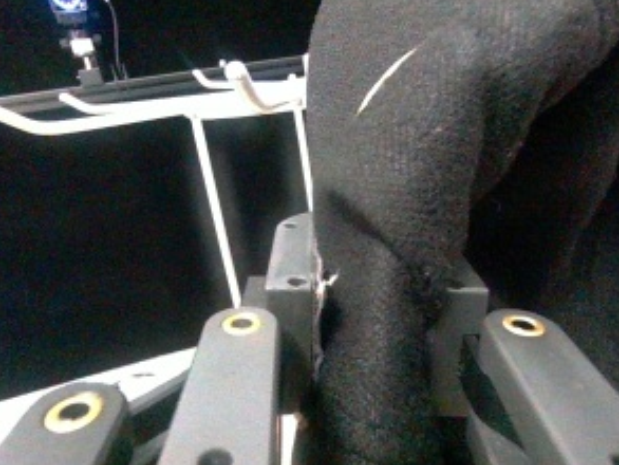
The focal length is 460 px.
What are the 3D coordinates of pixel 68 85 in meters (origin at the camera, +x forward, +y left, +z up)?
(1.076, 0.566, 0.346)

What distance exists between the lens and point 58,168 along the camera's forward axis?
1.136m

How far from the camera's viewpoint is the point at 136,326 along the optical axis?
1347mm

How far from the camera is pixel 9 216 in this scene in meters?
1.140

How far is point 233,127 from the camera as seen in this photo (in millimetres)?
1242

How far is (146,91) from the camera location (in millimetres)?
1074

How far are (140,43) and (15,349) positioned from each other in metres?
0.895

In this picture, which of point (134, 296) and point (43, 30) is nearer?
point (43, 30)

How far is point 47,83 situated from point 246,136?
0.485 m

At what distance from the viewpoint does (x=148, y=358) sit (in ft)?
4.597

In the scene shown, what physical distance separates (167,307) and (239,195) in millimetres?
397

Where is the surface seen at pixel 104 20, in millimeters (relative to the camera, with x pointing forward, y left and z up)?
(1067, 478, 496)

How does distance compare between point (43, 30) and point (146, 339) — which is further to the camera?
point (146, 339)

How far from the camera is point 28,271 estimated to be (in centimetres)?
120.0

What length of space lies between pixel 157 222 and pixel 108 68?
40.5 centimetres

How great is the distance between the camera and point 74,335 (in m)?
1.302

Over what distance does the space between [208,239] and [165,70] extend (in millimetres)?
463

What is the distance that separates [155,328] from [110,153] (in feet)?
1.744

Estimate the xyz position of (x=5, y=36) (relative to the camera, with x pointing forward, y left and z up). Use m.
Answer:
(1.011, 0.673, 0.433)

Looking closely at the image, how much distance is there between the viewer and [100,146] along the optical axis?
3.769 ft
